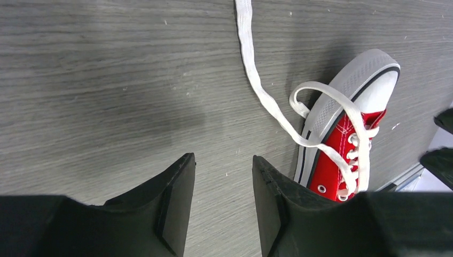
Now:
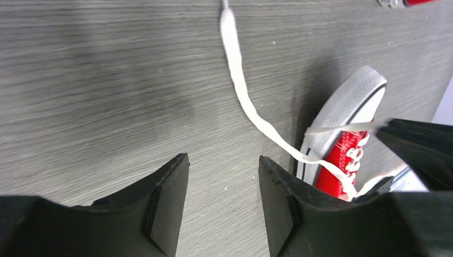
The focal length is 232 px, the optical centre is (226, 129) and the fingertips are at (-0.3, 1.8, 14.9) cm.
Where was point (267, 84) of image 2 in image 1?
[279, 61]
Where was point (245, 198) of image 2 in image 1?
[246, 189]
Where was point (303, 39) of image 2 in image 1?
[321, 16]
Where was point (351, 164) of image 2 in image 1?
[353, 152]
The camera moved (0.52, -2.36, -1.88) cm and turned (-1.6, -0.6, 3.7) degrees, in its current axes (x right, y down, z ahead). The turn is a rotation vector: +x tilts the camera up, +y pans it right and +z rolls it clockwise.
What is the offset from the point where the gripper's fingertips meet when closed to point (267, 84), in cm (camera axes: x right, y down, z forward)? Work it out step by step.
In image 1: (279, 61)
Lens distortion: small
Corrected for the turn = (279, 61) rotated by (1.6, 0.6, -3.7) degrees = (277, 50)
Disparity in y = 50 - 84 = -34 px
Pixels from centre = 50 - 129 = -79 px
Depth = (focal length * move down - pixels from centre * move ahead) / disparity = (232 * (-2.36) - (-79) * (-1.88)) / (-34) = (-547.52 - 148.52) / (-34) = -696.04 / (-34) = 20.5 cm
Right of the camera = (x - centre x) * depth / focal length = (267 - 226) * 20.5 / 232 = 3.6 cm
Down from the camera = (y - centre y) * depth / focal length = (84 - 129) * 20.5 / 232 = -4.0 cm
From the fingertips = (right, down, depth) - fingertips = (3.6, -4.0, 20.5) - (-0.3, 1.8, 14.9) = (3.9, -5.8, 5.6) cm
Is that point where the fingertips would close? no
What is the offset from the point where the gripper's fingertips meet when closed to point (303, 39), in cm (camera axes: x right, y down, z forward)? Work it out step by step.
In image 1: (321, 16)
Lens distortion: small
Corrected for the turn = (321, 16) rotated by (1.6, 0.6, -3.7) degrees = (317, 1)
Disparity in y = 1 - 39 = -38 px
Pixels from centre = 1 - 129 = -128 px
Depth = (focal length * move down - pixels from centre * move ahead) / disparity = (232 * (-2.36) - (-128) * (-1.88)) / (-38) = (-547.52 - 240.64) / (-38) = -788.16 / (-38) = 20.7 cm
Right of the camera = (x - centre x) * depth / focal length = (303 - 226) * 20.7 / 232 = 6.9 cm
Down from the camera = (y - centre y) * depth / focal length = (39 - 129) * 20.7 / 232 = -8.0 cm
From the fingertips = (right, down, depth) - fingertips = (6.9, -8.0, 20.7) - (-0.3, 1.8, 14.9) = (7.2, -9.8, 5.8) cm
Is that point where the fingertips would close? no
